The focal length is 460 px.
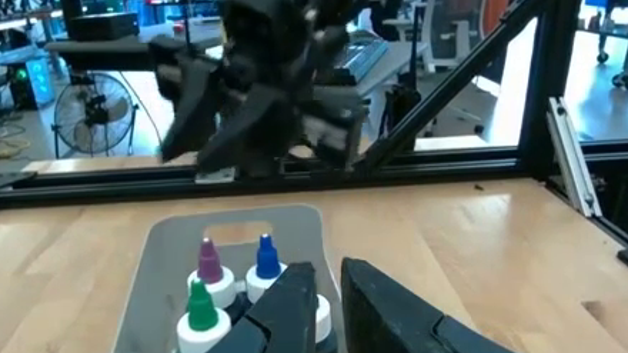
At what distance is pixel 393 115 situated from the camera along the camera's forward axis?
2.193 ft

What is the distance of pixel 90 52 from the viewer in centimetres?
99.8

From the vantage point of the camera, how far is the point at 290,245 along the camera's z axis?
384 millimetres

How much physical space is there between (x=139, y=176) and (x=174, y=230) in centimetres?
28.5

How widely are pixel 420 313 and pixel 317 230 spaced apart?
0.30 metres

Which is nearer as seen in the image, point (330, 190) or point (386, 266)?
point (386, 266)

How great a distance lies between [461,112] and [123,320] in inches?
130.37

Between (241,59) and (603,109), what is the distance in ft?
11.55

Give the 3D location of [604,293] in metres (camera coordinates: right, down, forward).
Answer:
(0.243, 0.099, 0.401)

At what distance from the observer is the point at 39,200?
56.9 centimetres

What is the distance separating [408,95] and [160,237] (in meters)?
0.43

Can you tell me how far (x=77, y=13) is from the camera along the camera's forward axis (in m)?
1.02

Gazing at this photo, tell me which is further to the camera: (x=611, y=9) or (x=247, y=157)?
(x=611, y=9)

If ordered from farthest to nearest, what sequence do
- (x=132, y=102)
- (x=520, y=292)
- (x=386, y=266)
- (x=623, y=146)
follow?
(x=132, y=102)
(x=623, y=146)
(x=386, y=266)
(x=520, y=292)

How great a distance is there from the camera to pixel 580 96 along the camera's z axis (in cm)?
354.0

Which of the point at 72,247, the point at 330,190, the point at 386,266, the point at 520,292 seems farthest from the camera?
the point at 330,190

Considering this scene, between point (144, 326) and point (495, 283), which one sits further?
point (495, 283)

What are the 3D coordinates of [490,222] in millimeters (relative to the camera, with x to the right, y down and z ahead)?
(190, 50, 515)

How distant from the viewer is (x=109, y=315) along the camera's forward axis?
1.245ft

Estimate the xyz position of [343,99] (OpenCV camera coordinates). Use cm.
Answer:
(1.9, -5.1, 31.2)

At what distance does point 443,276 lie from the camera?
0.43m

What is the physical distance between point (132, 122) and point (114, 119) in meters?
0.12

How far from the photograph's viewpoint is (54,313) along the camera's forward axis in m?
0.38
